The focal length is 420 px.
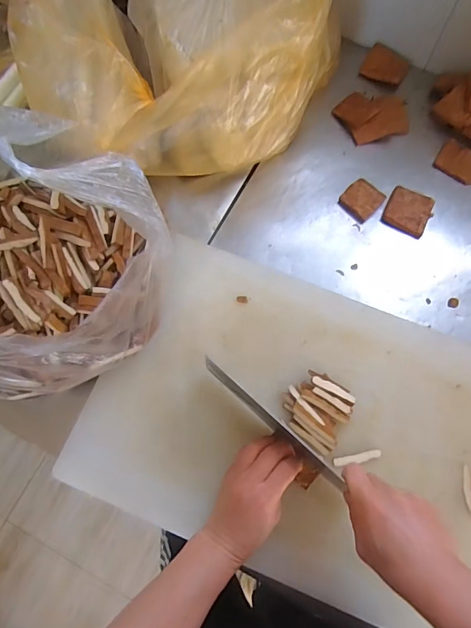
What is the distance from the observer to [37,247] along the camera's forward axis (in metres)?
0.476

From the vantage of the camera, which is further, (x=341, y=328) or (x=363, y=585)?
(x=341, y=328)

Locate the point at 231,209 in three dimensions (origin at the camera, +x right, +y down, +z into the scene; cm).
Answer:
(-0.6, -15.5, 62.5)

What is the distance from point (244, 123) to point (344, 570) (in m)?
0.550

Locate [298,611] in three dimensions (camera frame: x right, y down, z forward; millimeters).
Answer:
(75, 355, 503)

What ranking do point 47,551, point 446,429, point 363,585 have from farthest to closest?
point 47,551 → point 446,429 → point 363,585

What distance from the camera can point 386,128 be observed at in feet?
2.138

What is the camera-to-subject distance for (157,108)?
500 mm

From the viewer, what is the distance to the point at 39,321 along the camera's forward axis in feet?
1.543

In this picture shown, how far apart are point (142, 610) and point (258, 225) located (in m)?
0.472

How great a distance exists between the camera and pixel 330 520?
0.489 m

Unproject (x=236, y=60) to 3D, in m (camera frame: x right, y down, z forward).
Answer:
(0.002, -0.292, 0.485)

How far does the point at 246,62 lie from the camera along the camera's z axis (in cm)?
49.3

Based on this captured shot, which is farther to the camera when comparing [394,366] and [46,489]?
[46,489]

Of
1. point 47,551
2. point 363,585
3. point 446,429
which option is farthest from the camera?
point 47,551

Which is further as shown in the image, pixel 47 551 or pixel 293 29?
pixel 47 551

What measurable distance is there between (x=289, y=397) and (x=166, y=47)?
44.1 centimetres

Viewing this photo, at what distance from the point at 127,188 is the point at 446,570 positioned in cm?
41.1

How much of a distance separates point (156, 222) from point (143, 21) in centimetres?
29.8

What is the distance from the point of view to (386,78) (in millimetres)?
661

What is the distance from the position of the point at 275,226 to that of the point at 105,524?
1.035 meters

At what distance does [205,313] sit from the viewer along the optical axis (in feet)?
1.796

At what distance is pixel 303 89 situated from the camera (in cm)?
55.0
